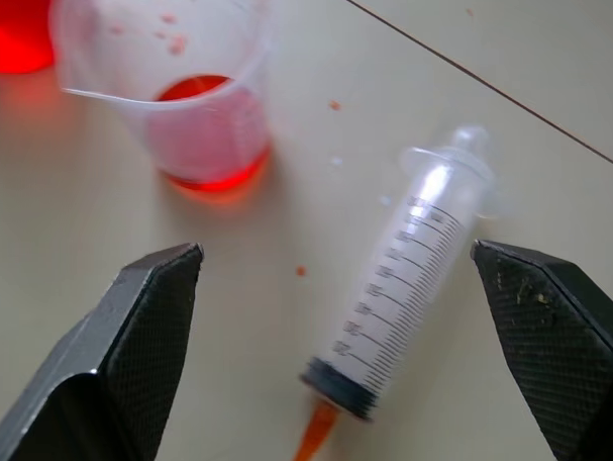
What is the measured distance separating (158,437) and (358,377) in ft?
0.383

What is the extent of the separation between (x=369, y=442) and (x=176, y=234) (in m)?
0.144

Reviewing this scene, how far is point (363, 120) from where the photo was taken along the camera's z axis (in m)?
0.241

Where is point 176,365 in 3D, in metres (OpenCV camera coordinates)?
(-0.026, 0.027, 0.079)

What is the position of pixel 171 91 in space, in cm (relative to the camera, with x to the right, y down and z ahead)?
(-7.3, -7.5, 21.3)

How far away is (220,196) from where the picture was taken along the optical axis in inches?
8.80

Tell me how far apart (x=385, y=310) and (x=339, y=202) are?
0.069m

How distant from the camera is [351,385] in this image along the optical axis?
0.565ft

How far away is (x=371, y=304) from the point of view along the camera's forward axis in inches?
7.27

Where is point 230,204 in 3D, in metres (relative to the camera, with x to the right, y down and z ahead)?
(-0.042, -0.014, 0.223)

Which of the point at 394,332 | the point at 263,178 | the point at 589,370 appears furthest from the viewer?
the point at 263,178

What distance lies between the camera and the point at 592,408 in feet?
0.205

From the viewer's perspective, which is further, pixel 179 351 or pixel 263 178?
pixel 263 178

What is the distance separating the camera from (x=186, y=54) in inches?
9.28

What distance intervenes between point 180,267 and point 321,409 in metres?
0.142

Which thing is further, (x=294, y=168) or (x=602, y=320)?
(x=294, y=168)

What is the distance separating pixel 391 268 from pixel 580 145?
0.161m

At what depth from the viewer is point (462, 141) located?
24.0cm

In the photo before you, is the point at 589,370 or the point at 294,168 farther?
the point at 294,168

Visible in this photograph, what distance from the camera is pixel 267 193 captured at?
0.225 meters

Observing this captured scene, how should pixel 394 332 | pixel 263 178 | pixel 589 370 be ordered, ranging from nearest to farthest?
pixel 589 370 → pixel 394 332 → pixel 263 178

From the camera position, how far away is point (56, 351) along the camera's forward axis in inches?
2.39
